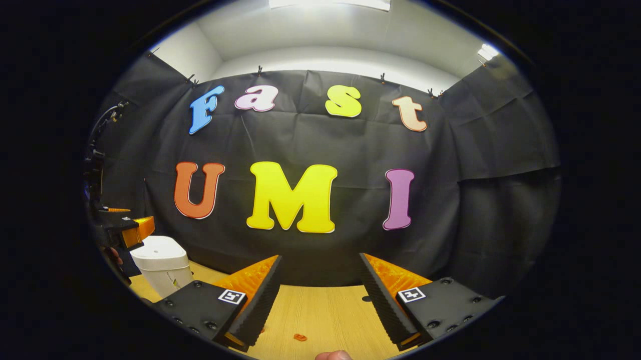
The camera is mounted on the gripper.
### Which has the lower depth value, the point at (326, 229) or the point at (366, 99)?
The point at (326, 229) is the nearer one.

### What's the distance from my viewpoint to the point at (384, 102) (cm)?
Estimated at 79.7 cm.

### what is distance of the point at (362, 136) to the camera
Measure in cm.
Close to 71.7 cm.

### How far from the camera would you say the point at (363, 179) is (cm)?
The point at (363, 179) sits about 65.1 cm away.

### What's the camera depth reading for the point at (340, 243) (cm)?
Looks like 61.1 cm.

### Guess how far the point at (320, 159) is from the lens. Measure in cm.
Estimated at 65.1 cm.

